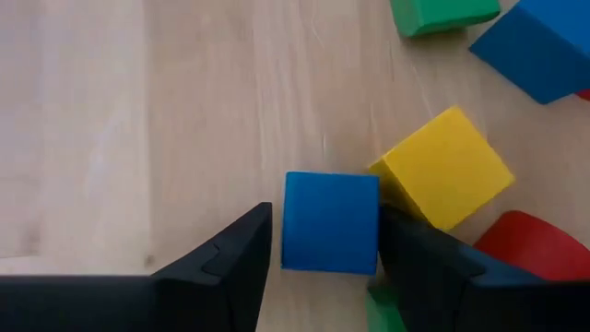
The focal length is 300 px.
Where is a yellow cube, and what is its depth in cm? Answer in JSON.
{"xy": [443, 173], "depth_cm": 8.9}
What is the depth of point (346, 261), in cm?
8.7
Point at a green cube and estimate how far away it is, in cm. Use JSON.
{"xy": [425, 17], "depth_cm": 10.4}
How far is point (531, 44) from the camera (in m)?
0.103
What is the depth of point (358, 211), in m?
0.088
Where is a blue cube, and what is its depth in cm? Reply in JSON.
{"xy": [330, 213], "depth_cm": 8.8}
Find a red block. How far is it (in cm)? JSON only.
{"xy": [523, 241], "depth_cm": 10.0}
